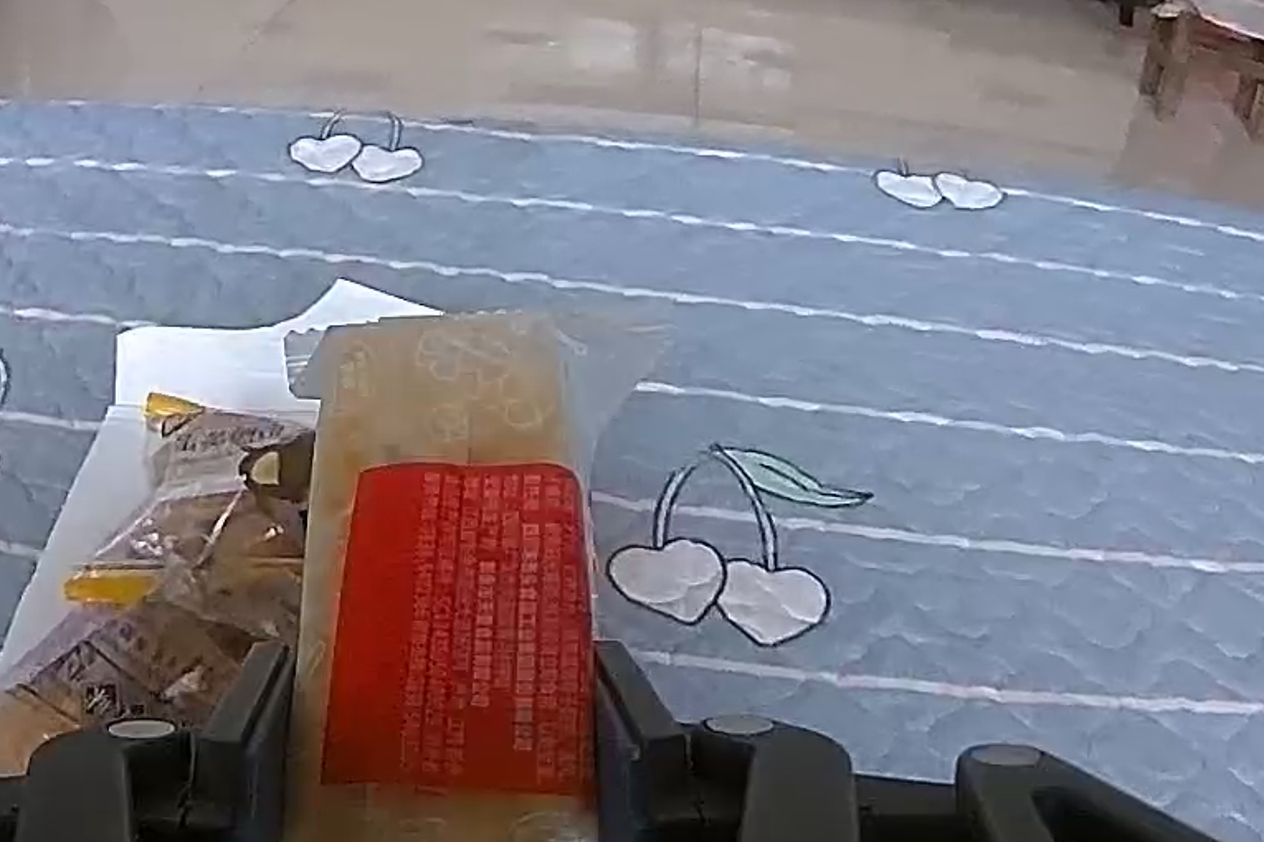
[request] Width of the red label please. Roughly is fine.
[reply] 3 centimetres.
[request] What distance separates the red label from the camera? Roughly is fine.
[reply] 13 centimetres.
